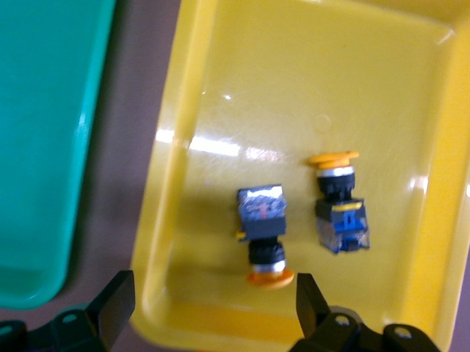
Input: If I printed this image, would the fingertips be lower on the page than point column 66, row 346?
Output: No.
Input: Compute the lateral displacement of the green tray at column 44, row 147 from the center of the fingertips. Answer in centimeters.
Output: Close to 14.5 centimetres left.
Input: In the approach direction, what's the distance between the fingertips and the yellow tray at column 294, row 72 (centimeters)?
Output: 9.7 centimetres or so.
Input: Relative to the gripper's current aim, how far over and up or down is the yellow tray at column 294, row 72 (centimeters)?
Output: Jog 6.1 centimetres right and 14.0 centimetres up.
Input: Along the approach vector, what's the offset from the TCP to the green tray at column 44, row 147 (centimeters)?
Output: The green tray at column 44, row 147: 7.5 centimetres.
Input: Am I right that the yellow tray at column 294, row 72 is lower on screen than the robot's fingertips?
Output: No.
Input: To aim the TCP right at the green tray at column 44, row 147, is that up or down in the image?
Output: Up from the camera's view.
